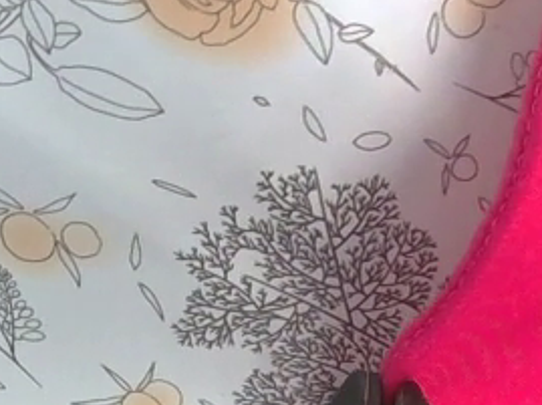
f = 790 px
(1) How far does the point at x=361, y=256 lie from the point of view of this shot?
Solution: Looks like 0.17m.
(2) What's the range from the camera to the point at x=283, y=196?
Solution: I'd estimate 0.17m.
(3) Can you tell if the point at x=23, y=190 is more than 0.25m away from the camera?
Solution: No
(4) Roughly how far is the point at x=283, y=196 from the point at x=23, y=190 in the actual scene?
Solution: I'd say 0.05m.
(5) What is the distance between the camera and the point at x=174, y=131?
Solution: The camera is 0.16m from the point at x=174, y=131.
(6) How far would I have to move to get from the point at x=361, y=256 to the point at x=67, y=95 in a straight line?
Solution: About 0.07m apart.
